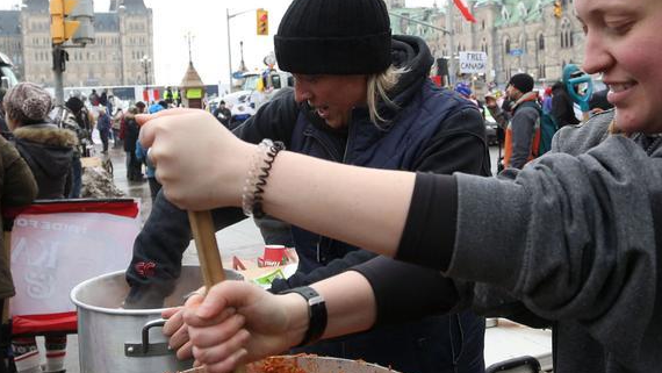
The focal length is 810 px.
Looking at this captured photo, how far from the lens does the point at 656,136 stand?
4.29 ft

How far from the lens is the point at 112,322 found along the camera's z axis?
2.32m

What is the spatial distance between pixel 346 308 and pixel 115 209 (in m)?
3.17

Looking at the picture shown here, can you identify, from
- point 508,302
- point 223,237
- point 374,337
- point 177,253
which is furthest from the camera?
point 223,237

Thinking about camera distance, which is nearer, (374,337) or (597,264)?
(597,264)

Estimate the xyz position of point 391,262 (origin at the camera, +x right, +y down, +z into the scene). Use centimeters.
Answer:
(12, 15, 160)

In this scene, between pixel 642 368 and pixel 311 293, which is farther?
pixel 311 293

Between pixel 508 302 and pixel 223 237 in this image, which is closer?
pixel 508 302

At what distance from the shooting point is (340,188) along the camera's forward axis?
1.03 meters

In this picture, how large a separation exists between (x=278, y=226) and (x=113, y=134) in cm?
2987

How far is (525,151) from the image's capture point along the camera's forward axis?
379 inches

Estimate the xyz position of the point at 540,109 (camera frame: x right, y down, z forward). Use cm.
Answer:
(272, -100, 1052)

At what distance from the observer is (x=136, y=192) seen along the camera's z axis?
55.1ft

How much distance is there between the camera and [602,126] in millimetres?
1479

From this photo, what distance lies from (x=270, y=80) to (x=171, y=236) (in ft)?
146

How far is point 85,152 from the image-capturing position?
48.9 feet

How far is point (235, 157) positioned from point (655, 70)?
0.61m

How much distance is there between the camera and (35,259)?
467 cm

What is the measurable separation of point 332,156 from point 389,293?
2.97ft

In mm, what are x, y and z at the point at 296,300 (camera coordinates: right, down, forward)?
(-64, 210, 1491)

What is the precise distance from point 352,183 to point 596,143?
636mm

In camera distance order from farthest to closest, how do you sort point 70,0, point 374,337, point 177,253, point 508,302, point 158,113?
point 70,0 > point 177,253 > point 374,337 > point 508,302 > point 158,113

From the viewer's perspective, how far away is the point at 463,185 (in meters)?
0.98
